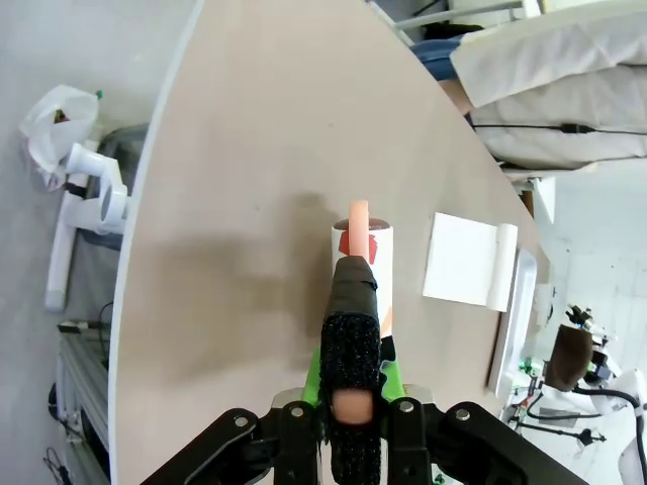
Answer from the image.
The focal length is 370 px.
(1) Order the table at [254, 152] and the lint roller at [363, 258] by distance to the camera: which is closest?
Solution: The nearer to the camera, of the table at [254, 152] and the lint roller at [363, 258], is the lint roller.
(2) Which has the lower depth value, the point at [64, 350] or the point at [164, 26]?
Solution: Of the point at [64, 350] and the point at [164, 26], nearest the camera position is the point at [64, 350].
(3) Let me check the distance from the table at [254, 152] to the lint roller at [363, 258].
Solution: Measured point to point, the table at [254, 152] and the lint roller at [363, 258] are 10.5 centimetres apart.
